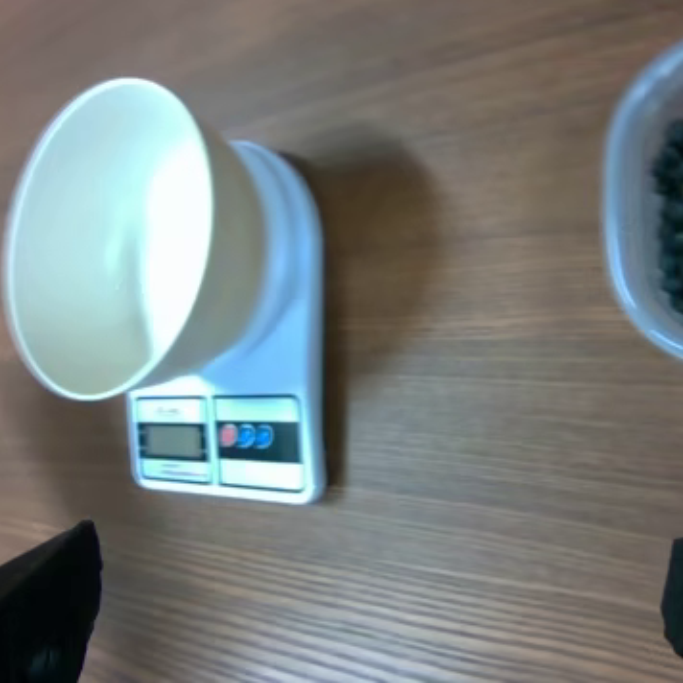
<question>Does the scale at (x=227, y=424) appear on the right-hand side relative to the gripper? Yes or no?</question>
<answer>No</answer>
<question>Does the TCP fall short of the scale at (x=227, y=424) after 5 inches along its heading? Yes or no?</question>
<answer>Yes</answer>
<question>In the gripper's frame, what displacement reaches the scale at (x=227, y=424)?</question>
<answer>Left 4.0 inches; down 5.2 inches; forward 9.7 inches</answer>
